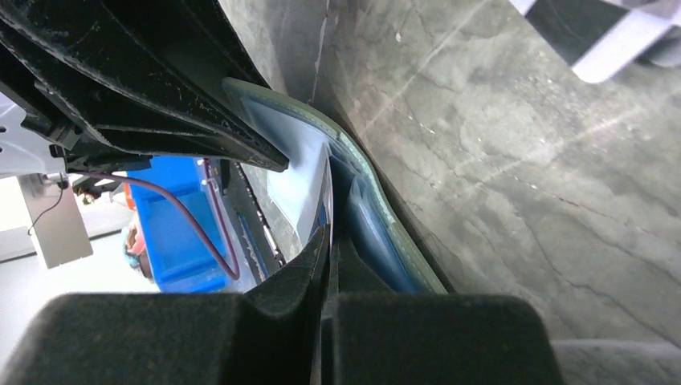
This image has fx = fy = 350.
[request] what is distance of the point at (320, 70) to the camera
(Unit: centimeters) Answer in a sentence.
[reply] From the viewpoint of this photo, the point at (320, 70) is 14.8 cm away.
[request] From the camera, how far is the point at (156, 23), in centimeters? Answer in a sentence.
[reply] The point at (156, 23) is at a depth of 12.8 cm.
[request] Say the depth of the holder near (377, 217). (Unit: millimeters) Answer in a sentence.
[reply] Measured from the camera, the holder near (377, 217) is 128 mm away.
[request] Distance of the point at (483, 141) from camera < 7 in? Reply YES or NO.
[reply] YES
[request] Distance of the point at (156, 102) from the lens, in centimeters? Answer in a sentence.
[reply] In camera coordinates, the point at (156, 102) has a depth of 11.8 cm.
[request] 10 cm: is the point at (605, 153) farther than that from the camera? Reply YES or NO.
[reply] NO
